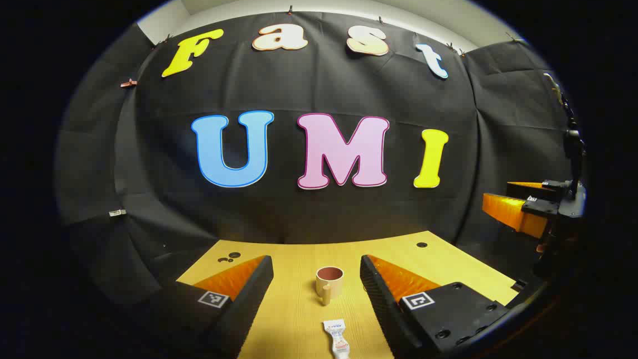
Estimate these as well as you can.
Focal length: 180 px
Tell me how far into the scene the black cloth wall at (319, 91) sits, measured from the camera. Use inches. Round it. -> 23 in
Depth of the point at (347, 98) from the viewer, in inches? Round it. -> 23 in
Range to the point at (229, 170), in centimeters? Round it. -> 61 cm
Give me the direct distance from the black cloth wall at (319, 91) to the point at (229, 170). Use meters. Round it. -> 0.47 m
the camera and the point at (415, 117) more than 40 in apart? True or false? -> False
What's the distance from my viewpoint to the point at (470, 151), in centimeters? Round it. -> 68 cm
